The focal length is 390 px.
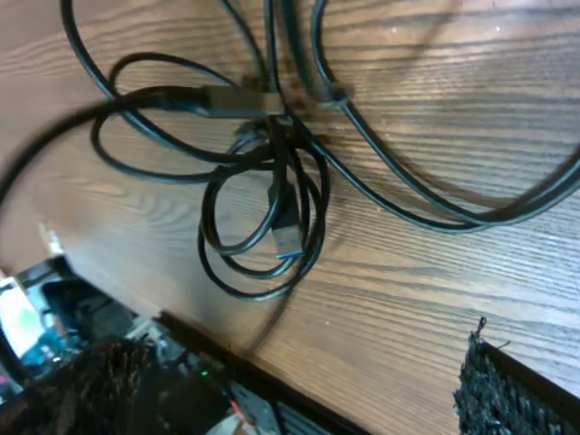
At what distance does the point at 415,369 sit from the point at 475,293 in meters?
0.09

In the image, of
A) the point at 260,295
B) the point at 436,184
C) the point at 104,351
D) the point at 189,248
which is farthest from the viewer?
the point at 189,248

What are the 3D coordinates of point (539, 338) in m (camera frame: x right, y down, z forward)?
(0.123, 0.060, 0.188)

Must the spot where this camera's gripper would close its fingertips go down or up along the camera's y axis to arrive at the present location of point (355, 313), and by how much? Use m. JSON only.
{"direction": "down", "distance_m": 0.034}

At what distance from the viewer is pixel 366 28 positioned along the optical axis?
0.560 feet

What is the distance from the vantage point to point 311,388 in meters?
0.38

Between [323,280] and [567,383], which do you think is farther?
[323,280]

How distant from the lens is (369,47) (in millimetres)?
174

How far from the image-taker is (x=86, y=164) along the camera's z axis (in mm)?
487

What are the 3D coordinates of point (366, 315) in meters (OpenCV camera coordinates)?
(0.053, 0.068, 0.269)

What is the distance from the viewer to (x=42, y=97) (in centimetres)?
47.3

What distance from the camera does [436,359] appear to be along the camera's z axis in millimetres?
244

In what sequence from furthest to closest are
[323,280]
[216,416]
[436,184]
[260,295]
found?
[216,416] → [260,295] → [323,280] → [436,184]

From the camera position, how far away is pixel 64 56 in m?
0.38

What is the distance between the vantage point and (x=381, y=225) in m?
0.22

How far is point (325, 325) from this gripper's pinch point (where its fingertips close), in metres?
0.22

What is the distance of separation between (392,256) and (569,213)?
0.10 metres

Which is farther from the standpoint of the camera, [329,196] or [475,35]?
[329,196]

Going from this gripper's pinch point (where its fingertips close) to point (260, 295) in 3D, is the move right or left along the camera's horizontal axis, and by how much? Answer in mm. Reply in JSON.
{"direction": "left", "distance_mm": 27}

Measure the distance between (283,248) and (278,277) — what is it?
0.347 feet

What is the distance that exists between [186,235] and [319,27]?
26.6 cm

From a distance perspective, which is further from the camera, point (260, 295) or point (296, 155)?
point (260, 295)

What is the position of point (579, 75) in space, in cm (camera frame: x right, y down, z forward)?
(9.9, -4.9, 12.9)

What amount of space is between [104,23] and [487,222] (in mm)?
310

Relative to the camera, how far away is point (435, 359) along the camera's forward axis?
24.5 cm

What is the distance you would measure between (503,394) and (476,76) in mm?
121

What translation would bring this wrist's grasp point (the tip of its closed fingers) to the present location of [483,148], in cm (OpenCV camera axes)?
(7.8, -6.4, 6.7)
